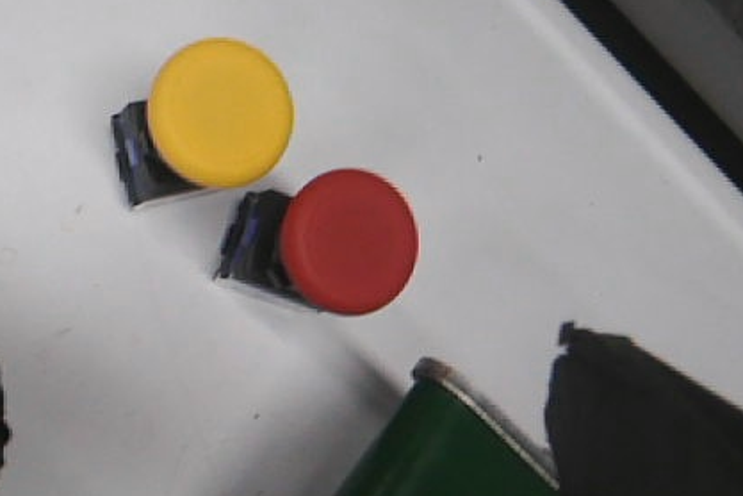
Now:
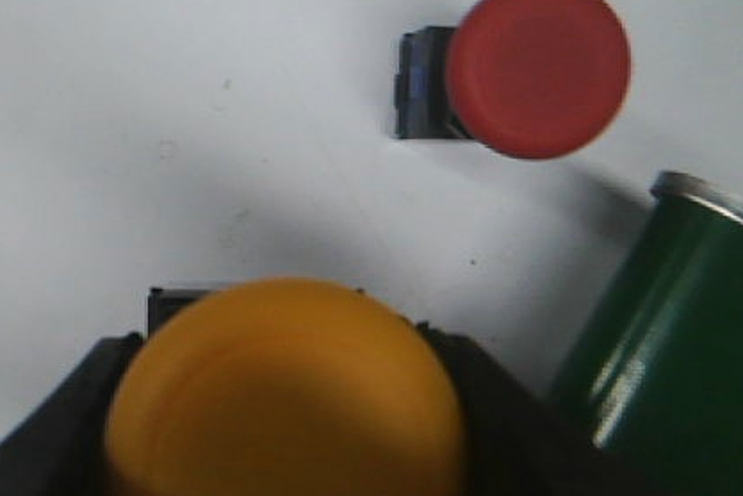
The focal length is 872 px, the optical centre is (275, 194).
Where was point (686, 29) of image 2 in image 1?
[453, 252]
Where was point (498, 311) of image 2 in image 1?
[271, 460]
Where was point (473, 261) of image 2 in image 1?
[258, 411]
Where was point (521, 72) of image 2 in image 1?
[338, 241]
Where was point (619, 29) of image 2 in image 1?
[413, 226]
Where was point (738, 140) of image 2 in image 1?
[479, 348]
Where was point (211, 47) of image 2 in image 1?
[70, 172]
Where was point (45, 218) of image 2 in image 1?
out of view
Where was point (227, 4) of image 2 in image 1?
[93, 140]
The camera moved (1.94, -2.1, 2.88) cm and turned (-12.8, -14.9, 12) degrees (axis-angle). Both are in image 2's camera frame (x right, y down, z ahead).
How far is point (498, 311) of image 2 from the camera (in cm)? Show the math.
Match in image 1: (271, 460)
Lens distortion: small
Without the rotation = (271, 460) rotated by (12.8, 14.9, -12) degrees = (533, 235)
Disparity in y = 235 - 311 = -76 px
Pixels from centre = 235 - 194 = 41 px
Depth = (focal length · move down - pixels from centre · move ahead) / disparity = (872 · (-2.1) - 41 · 2.88) / (-76) = (-1831.2 - 118.08) / (-76) = -1949.28 / (-76) = 25.6 cm
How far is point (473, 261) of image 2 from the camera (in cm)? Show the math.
Match in image 1: (258, 411)
Lens distortion: small
Without the rotation = (258, 411) rotated by (12.8, 14.9, -12) degrees = (511, 191)
Disparity in y = 191 - 261 = -70 px
Pixels from centre = 191 - 194 = -3 px
Depth = (focal length · move down - pixels from centre · move ahead) / disparity = (872 · (-2.1) - (-3) · 2.88) / (-70) = (-1831.2 - (-8.64)) / (-70) = -1822.56 / (-70) = 26.0 cm
